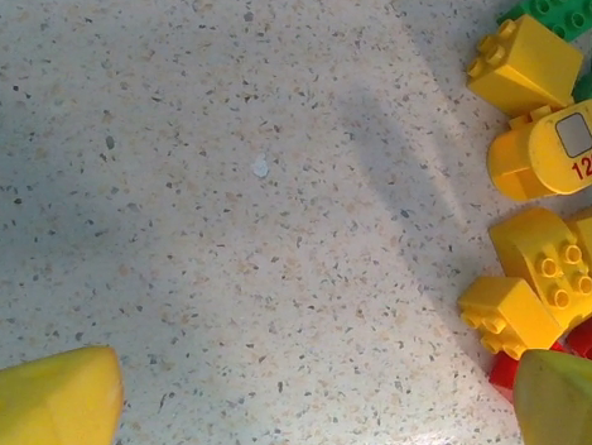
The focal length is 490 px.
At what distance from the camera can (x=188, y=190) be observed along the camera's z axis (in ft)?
0.690

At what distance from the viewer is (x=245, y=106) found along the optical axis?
0.721ft

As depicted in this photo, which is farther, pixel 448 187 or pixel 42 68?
pixel 448 187

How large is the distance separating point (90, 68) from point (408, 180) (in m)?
0.151

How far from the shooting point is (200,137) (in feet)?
0.700

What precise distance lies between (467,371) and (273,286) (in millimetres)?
104

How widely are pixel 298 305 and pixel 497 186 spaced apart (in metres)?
0.121

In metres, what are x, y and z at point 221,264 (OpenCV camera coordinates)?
(-0.031, 0.018, 0.211)

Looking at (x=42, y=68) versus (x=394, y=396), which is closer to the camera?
(x=42, y=68)

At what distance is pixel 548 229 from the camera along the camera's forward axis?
0.778ft

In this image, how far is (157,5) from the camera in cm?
21.3

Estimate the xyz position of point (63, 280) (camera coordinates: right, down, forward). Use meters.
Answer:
(-0.091, 0.022, 0.195)

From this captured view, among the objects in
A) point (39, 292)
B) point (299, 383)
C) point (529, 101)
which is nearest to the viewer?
point (39, 292)

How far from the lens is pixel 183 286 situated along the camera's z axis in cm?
20.6

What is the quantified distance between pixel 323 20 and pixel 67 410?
0.679ft

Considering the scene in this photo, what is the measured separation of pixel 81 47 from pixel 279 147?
3.67 inches

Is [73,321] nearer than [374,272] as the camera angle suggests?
Yes

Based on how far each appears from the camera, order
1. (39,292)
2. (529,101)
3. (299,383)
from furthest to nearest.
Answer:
(529,101) > (299,383) > (39,292)

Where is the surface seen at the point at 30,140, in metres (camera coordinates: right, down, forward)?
(-0.105, -0.032, 0.196)

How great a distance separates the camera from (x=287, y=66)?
22.7 cm

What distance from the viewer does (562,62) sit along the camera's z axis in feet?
0.757

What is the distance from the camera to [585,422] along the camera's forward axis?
0.232 feet

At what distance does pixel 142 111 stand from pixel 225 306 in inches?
3.53
